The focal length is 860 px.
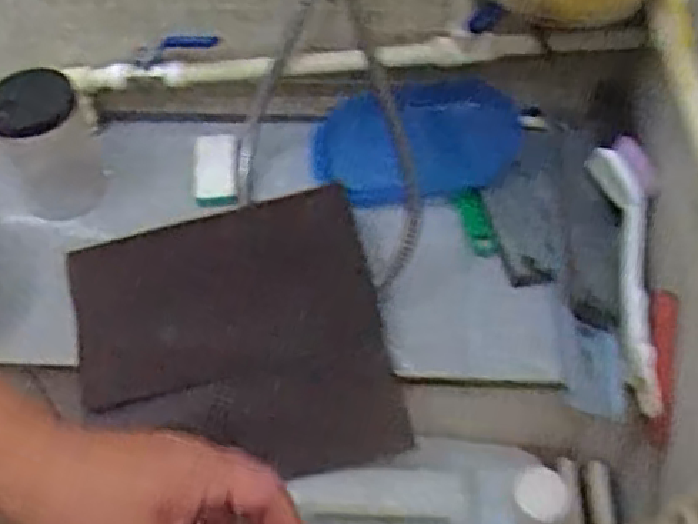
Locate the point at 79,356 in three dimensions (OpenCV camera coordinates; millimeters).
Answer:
(-231, 81, 743)

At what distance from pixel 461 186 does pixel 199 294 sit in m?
0.264

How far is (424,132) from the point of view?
834 mm

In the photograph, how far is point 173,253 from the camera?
0.783 metres

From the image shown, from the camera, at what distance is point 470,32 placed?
0.761m

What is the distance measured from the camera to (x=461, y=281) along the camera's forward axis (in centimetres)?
80.0

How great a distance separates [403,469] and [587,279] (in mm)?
225

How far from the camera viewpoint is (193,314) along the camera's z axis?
760 millimetres

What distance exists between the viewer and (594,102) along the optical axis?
82.2cm

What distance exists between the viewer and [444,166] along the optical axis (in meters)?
0.819

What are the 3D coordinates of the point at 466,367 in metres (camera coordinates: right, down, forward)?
(0.102, 0.092, 0.750)

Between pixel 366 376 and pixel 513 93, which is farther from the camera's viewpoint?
pixel 513 93

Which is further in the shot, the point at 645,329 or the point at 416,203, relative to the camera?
the point at 416,203

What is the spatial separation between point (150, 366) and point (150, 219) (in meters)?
0.143

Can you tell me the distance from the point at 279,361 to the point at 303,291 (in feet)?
0.212

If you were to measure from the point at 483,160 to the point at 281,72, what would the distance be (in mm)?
211

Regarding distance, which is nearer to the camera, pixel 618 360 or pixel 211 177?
pixel 618 360

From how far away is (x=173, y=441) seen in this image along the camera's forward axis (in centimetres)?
42.7

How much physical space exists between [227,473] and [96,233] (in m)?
0.451

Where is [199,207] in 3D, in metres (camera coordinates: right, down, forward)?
(-0.143, -0.052, 0.822)

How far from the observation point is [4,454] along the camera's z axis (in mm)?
388
